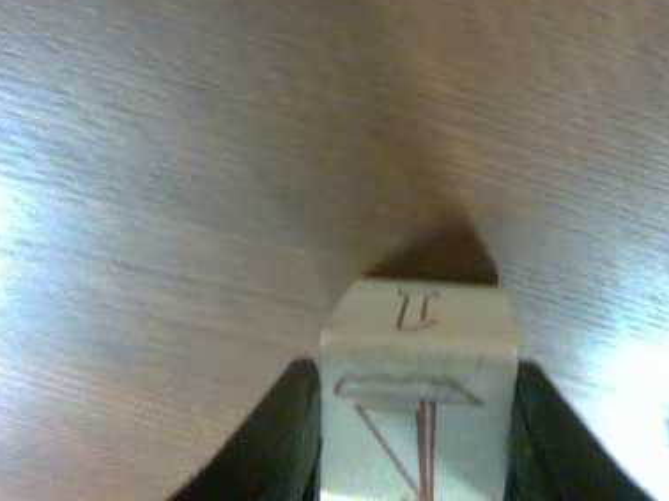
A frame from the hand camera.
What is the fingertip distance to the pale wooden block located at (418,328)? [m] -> ~0.014m
